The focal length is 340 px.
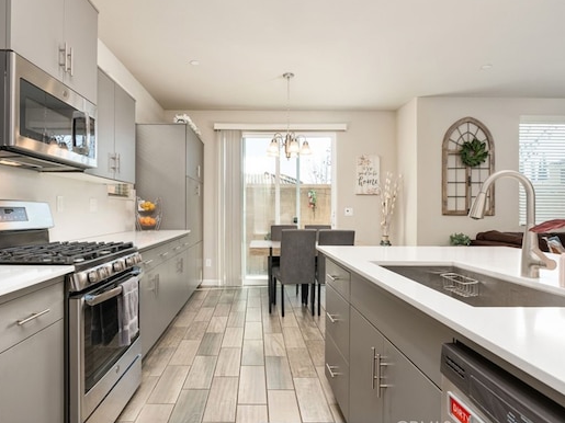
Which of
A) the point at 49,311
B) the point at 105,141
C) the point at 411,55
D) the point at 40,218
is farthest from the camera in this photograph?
the point at 411,55

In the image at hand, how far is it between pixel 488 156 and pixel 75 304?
5215 millimetres

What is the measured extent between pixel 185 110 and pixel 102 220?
263 centimetres

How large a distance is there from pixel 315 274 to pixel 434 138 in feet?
8.69

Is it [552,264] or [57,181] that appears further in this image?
[57,181]

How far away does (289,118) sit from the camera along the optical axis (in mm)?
5215

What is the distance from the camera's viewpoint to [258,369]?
8.16 feet

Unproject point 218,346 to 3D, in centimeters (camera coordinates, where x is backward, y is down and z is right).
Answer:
(-286, 114, -54)

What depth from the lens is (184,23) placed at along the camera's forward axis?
2675mm

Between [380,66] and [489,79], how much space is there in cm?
147

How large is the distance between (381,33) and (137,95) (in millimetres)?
2729

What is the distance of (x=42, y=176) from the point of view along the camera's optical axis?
2.10 meters

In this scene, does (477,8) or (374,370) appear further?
(477,8)

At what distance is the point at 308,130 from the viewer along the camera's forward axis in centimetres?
523

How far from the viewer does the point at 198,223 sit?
183 inches

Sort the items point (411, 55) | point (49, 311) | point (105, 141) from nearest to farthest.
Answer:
point (49, 311) < point (105, 141) < point (411, 55)

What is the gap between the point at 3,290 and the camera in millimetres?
968

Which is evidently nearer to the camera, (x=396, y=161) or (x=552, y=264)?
(x=552, y=264)

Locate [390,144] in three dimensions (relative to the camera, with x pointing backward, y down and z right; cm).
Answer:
(-541, -106, 166)

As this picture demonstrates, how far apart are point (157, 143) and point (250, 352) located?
2479 mm

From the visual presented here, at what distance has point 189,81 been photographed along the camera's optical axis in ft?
12.8

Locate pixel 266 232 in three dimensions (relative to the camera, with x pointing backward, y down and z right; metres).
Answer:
(-5.37, 0.33, -0.28)

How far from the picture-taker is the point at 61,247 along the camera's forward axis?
182cm
